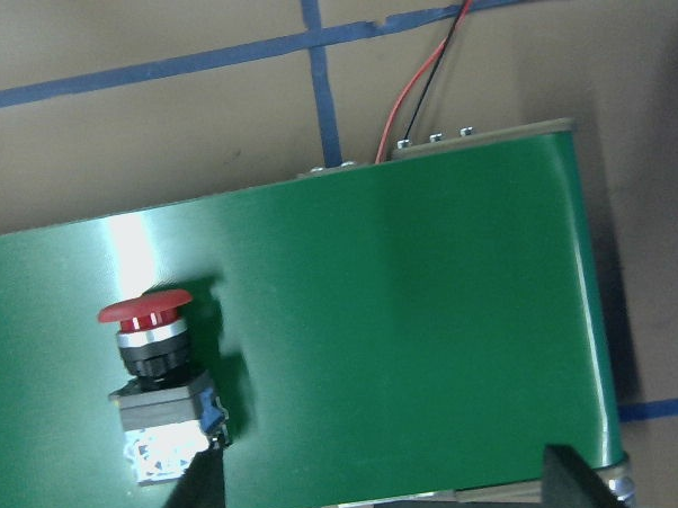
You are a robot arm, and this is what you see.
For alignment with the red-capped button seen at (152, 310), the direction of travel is left.
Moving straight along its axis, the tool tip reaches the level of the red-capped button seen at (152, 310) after 7 centimetres.
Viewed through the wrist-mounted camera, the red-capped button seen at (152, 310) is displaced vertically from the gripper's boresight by 3 centimetres up.
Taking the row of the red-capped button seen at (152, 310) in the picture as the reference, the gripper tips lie below it.
